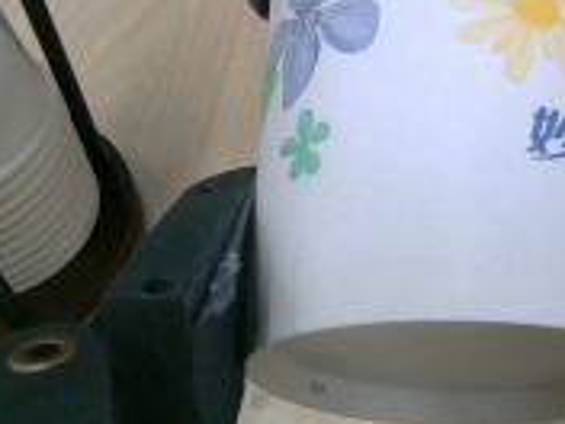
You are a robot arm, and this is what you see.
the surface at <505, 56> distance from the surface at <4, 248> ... 191 millimeters
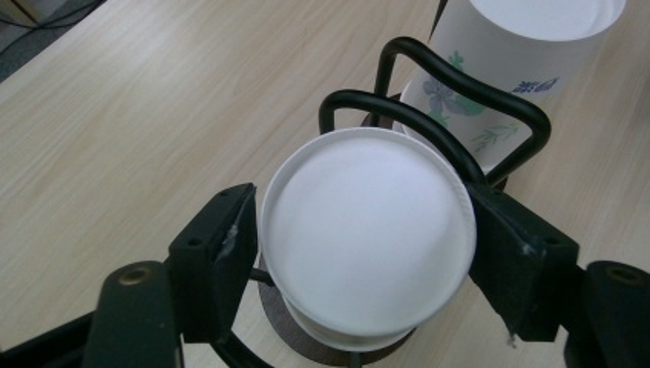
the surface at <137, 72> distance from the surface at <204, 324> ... 285 millimeters
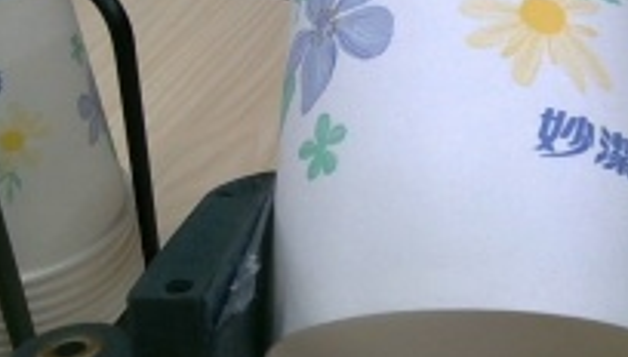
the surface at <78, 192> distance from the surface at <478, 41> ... 159 millimeters
